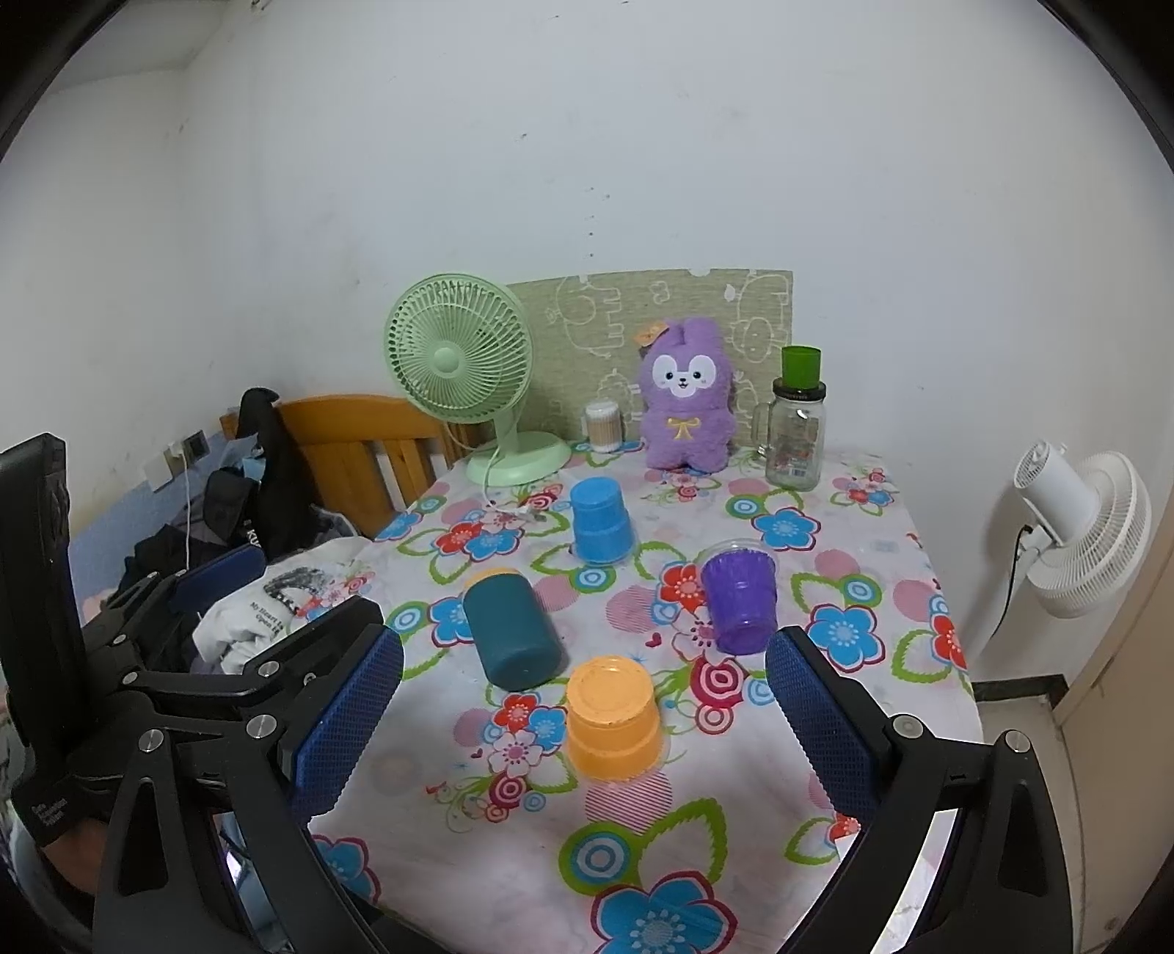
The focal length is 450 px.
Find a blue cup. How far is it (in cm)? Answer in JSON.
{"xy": [601, 521], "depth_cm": 45.9}
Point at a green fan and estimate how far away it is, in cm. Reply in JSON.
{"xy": [458, 346], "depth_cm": 53.7}
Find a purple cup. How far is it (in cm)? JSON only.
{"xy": [735, 568], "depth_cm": 35.8}
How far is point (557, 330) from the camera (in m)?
0.710
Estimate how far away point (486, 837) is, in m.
0.239
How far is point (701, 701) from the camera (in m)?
0.320
